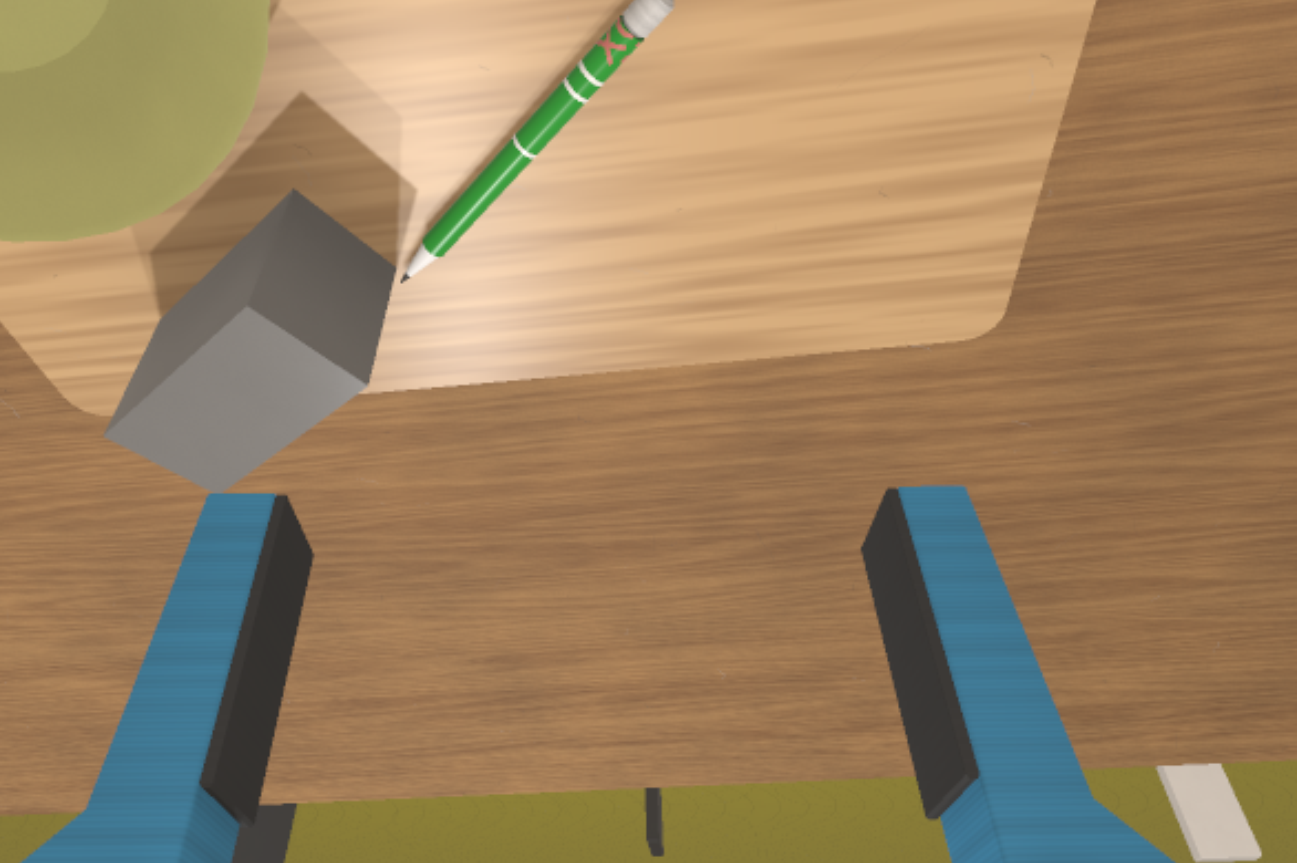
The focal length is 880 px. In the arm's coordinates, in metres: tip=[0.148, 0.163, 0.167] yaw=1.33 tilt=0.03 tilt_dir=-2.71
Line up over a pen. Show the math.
Pen: pixel (547, 120)
Going straight down, the gripper lands at: (592, 81)
Error right in the image: about -0.010 m
Error up in the image: about -0.009 m
Image right, in the arm's axes = (cos(yaw), sin(yaw)) = (cos(1.33), sin(1.33)) = (0.238, 0.971)
Image up, in the arm's axes = (-sin(yaw), cos(yaw)) = (-0.971, 0.238)
Move = error right * image right + error up * image up = -0.010 * (0.238, 0.971) + (-0.009) * (-0.971, 0.238) = (0.006, -0.012) m
Goal = tip + move = (0.148, 0.163) + (0.006, -0.012) = (0.154, 0.151) m
Distance to move = sqrt(0.006^2 + (-0.012)^2) = 0.013 m
Lined up already (within 0.02 m)? 0.013 < 0.02, so yes
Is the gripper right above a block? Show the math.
Block: pixel (257, 348)
Going straight down, the gripper lands at: (592, 81)
Error right in the image: about -0.078 m
Error up in the image: about -0.045 m
Image right, in the arm's axes = (cos(yaw), sin(yaw)) = (cos(1.33), sin(1.33)) = (0.238, 0.971)
Image up, in the arm's axes = (-sin(yaw), cos(yaw)) = (-0.971, 0.238)
Move = error right * image right + error up * image up = -0.078 * (0.238, 0.971) + (-0.045) * (-0.971, 0.238) = (0.025, -0.086) m
Goal = tip + move = (0.148, 0.163) + (0.025, -0.086) = (0.173, 0.077) m
Distance to move = sqrt(0.025^2 + (-0.086)^2) = 0.090 m
Lined up (within 0.02 m)? 0.090 >= 0.02, so no
